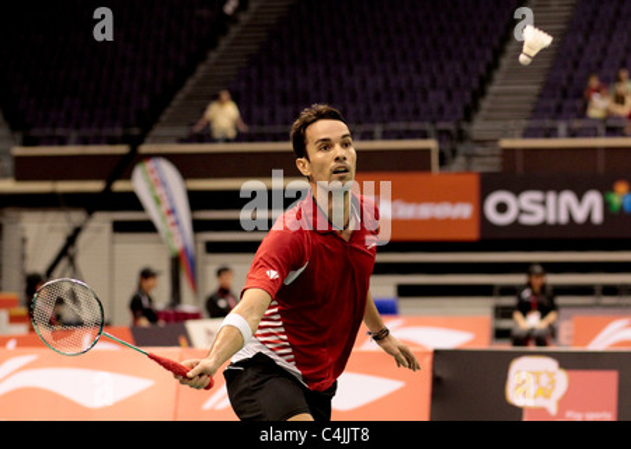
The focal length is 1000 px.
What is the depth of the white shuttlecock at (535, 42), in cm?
520.3
